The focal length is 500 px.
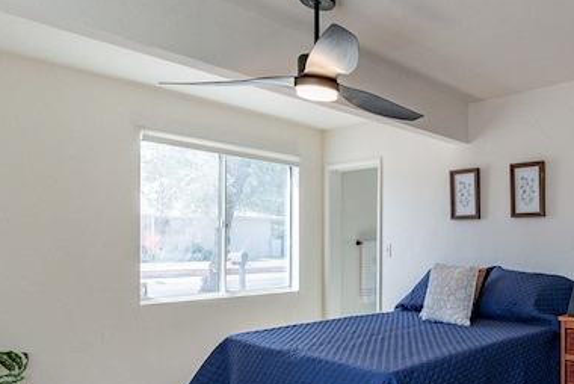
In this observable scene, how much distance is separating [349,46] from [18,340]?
2.59 m

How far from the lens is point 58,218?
127 inches

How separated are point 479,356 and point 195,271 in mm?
2314

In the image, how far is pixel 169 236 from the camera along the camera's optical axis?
12.7ft

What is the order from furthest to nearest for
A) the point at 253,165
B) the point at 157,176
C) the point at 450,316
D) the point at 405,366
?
the point at 253,165, the point at 157,176, the point at 450,316, the point at 405,366

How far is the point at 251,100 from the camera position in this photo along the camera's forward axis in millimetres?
3987

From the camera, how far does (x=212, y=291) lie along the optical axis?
4132mm

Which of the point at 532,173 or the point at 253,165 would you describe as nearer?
the point at 532,173

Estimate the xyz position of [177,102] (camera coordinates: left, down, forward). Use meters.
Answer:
(0.84, -0.67, 3.89)

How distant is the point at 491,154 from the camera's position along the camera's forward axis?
156 inches

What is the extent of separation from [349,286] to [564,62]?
2955 mm

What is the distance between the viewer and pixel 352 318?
3.34 metres

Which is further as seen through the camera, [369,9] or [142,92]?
[142,92]

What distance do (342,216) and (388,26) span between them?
285 cm

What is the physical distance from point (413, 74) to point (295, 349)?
201cm

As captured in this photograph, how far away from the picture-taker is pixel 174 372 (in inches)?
146

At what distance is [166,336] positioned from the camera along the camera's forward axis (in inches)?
145

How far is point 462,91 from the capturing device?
12.5 ft

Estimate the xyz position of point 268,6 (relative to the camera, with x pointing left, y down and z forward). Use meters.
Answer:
(0.09, -0.85, 2.44)

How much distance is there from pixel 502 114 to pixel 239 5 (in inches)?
94.2

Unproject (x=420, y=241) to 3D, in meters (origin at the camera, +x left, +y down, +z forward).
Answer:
(-1.12, 0.43, 4.29)

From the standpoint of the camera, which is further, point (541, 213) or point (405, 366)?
point (541, 213)

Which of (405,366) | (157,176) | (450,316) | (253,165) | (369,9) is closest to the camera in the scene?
(405,366)
